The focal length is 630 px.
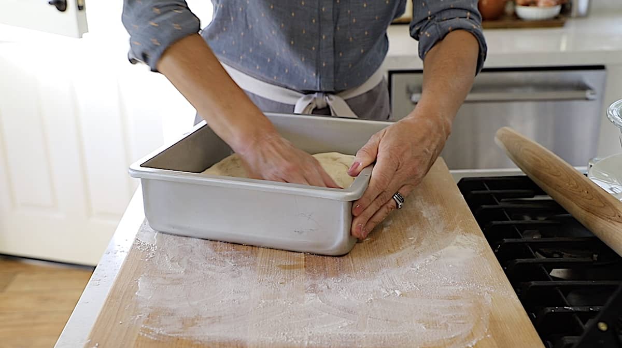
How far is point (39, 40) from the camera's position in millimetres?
1967

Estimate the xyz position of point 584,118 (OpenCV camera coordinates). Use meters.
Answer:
(0.70, -0.14, 1.61)

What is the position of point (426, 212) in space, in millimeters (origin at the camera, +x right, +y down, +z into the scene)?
(150, 51, 823)

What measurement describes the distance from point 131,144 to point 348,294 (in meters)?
1.54

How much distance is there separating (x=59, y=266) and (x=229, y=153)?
1571 mm

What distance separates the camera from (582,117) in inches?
63.4

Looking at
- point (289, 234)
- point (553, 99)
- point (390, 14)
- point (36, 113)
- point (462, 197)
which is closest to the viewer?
point (289, 234)

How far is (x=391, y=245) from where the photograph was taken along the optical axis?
2.46ft

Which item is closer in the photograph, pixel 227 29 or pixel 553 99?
pixel 227 29

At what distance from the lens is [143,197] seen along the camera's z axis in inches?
29.6

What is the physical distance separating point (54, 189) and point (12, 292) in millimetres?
367

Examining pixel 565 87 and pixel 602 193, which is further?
pixel 565 87

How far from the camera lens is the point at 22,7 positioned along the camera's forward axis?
5.49ft

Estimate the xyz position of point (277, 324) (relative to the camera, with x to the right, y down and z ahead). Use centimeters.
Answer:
(-3, 14, 60)

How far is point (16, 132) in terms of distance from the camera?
209 centimetres

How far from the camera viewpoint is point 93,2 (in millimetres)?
1872

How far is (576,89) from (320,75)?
883 mm

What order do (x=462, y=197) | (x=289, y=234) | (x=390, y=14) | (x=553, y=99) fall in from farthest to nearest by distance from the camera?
(x=553, y=99) > (x=390, y=14) > (x=462, y=197) > (x=289, y=234)

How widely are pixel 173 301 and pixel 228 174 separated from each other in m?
0.29

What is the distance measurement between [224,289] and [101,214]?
1639 mm

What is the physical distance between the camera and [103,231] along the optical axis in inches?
85.7

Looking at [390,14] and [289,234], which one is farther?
[390,14]

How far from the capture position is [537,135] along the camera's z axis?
5.35ft
